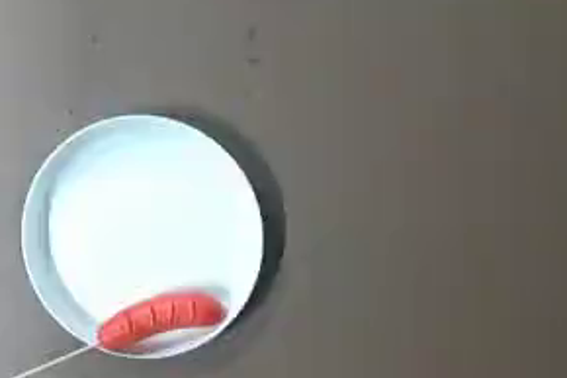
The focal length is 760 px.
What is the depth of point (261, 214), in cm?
58.5
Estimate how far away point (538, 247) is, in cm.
57.8
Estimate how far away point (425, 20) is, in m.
0.556
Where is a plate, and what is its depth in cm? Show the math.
Location: (141, 216)
Opposite edges: (142, 114), (142, 357)
Size in pixels = 357 - 114 = 243 px
Physical size ≈ 18.7 cm
Distance from the camera = focal length * physical size / size in pixels = 760 * 18.7 / 243 = 58.5 cm
